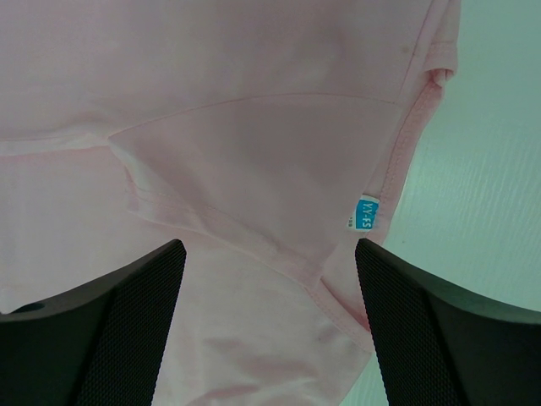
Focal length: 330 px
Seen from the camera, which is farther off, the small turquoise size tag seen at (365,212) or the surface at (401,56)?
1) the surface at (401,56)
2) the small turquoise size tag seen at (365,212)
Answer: 2
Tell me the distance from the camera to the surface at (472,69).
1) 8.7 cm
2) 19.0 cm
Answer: 2
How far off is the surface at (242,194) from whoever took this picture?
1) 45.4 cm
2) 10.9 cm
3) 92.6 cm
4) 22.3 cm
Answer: 4
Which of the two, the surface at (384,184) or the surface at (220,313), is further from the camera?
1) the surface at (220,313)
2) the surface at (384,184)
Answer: 1
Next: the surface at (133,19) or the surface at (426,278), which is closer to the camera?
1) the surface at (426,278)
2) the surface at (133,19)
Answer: 1
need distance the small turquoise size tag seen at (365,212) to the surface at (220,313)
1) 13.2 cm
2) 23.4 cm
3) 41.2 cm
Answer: 1
